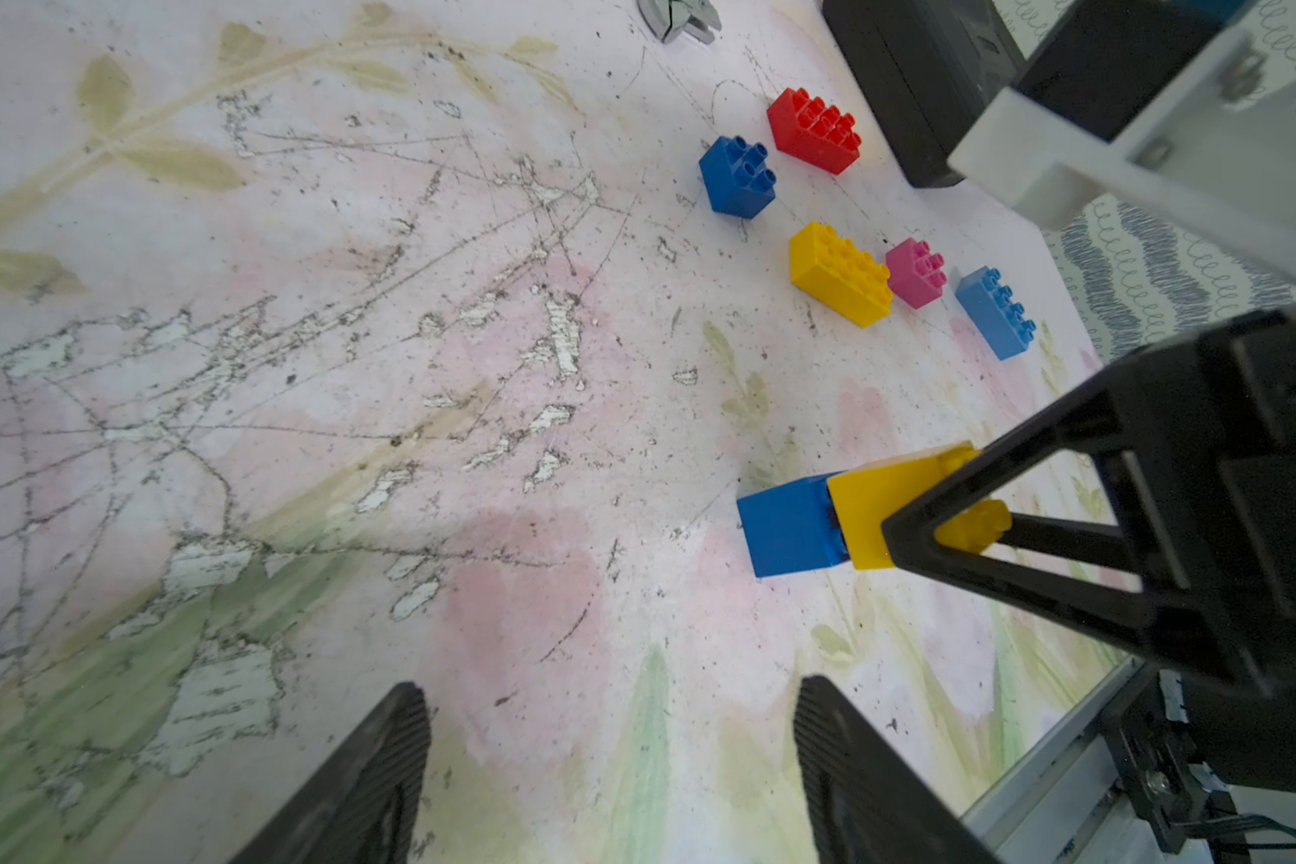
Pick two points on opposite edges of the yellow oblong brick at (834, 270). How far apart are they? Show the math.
Physical size ≈ 7.3 cm
Endpoints: (791, 240), (891, 310)
Apparent size = sqrt((891 - 791)^2 + (310 - 240)^2) = 122 px
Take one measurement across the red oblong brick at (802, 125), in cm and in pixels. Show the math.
Physical size ≈ 7.0 cm
Endpoints: (768, 109), (859, 152)
Apparent size = sqrt((859 - 768)^2 + (152 - 109)^2) = 101 px
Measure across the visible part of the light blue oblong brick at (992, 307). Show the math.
Physical size ≈ 7.1 cm
Endpoints: (970, 273), (1023, 352)
Apparent size = sqrt((1023 - 970)^2 + (352 - 273)^2) = 95 px
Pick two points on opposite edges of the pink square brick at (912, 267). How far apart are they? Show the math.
Physical size ≈ 4.4 cm
Endpoints: (898, 244), (934, 300)
Apparent size = sqrt((934 - 898)^2 + (300 - 244)^2) = 67 px
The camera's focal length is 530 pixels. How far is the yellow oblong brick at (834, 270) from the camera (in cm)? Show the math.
Distance from the camera = focal length * physical size / apparent size = 530 * 7.3 / 122 = 31.7 cm
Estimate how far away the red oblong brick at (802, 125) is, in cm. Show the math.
Distance from the camera = focal length * physical size / apparent size = 530 * 7.0 / 101 = 36.7 cm
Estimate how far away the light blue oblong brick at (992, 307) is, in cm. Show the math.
Distance from the camera = focal length * physical size / apparent size = 530 * 7.1 / 95 = 39.6 cm
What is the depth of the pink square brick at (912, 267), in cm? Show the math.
Distance from the camera = focal length * physical size / apparent size = 530 * 4.4 / 67 = 34.8 cm
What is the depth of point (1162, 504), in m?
0.109
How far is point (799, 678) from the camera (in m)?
0.215
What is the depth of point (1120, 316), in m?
0.607
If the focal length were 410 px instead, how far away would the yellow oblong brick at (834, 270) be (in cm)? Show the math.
Distance from the camera = focal length * physical size / apparent size = 410 * 7.3 / 122 = 24.5 cm
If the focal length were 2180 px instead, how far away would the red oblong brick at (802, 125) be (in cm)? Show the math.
Distance from the camera = focal length * physical size / apparent size = 2180 * 7.0 / 101 = 151.1 cm
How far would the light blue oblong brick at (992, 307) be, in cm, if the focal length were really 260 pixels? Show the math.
Distance from the camera = focal length * physical size / apparent size = 260 * 7.1 / 95 = 19.4 cm
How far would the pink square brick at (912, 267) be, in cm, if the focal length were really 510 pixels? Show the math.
Distance from the camera = focal length * physical size / apparent size = 510 * 4.4 / 67 = 33.5 cm
